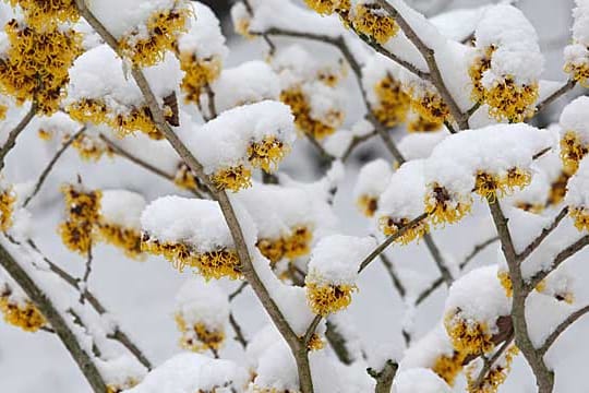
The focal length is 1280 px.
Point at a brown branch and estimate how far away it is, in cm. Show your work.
Location: (52, 165)
Opposite edges: (23, 206), (82, 127)
Size in the image = sqrt((82 - 23)^2 + (206 - 127)^2) = 99 px
Actual size: about 8.9 cm
Distance = focal length * actual size / size in the image = 1280 * 8.9 / 99 = 115.1 cm
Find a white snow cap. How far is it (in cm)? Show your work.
Location: (115, 81)
Opposite edges: (70, 79), (181, 79)
Size in the image = 181 - 70 = 111 px
Actual size: about 6.9 cm
Distance = focal length * actual size / size in the image = 1280 * 6.9 / 111 = 79.6 cm
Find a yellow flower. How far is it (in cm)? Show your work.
Location: (155, 36)
Opposite edges: (129, 58), (188, 8)
Size in the image = sqrt((188 - 129)^2 + (58 - 8)^2) = 77 px
Actual size: about 4.4 cm
Distance = focal length * actual size / size in the image = 1280 * 4.4 / 77 = 73.1 cm
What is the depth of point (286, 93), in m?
1.322
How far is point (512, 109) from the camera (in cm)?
80.1
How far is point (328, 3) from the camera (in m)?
0.811
